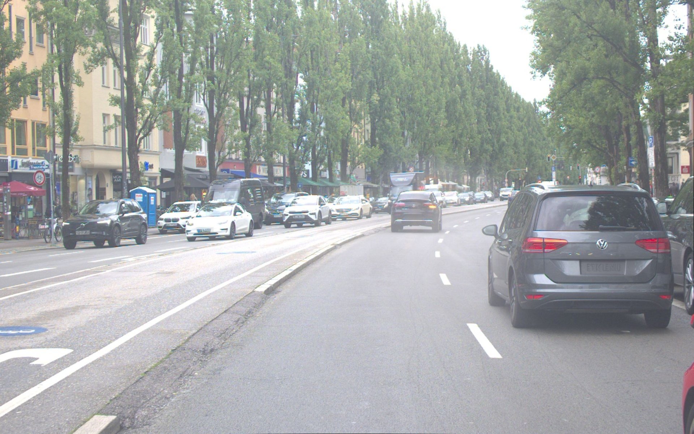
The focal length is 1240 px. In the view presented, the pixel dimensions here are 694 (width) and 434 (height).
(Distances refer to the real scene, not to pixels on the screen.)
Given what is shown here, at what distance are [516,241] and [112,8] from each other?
194 ft

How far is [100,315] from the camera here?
47.8 ft

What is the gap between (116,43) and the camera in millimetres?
69704

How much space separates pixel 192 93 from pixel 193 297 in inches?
2469

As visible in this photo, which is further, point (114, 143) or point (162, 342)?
point (114, 143)

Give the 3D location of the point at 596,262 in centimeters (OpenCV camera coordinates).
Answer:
(264, 52, 1297)

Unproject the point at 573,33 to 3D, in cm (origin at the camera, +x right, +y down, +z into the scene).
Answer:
(912, -709, 4932)

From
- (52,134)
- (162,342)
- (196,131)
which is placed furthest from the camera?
(196,131)

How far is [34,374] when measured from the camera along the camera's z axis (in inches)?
395

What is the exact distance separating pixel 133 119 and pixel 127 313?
57335mm

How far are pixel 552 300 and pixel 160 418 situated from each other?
589 cm

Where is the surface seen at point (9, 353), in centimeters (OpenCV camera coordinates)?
(-307, 128, 1133)

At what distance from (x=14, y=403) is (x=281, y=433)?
2.02 metres

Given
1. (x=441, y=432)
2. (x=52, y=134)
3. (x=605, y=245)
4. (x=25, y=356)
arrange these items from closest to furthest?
(x=441, y=432) < (x=25, y=356) < (x=605, y=245) < (x=52, y=134)

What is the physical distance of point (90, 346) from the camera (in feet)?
38.5

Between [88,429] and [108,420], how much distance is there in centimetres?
26

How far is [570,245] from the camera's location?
42.8ft

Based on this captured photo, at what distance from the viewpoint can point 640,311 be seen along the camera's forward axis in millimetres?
13032

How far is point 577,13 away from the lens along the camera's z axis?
4883 cm

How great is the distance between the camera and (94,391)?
8.95 meters

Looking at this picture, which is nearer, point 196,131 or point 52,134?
point 52,134

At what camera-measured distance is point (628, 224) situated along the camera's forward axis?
13.1 m
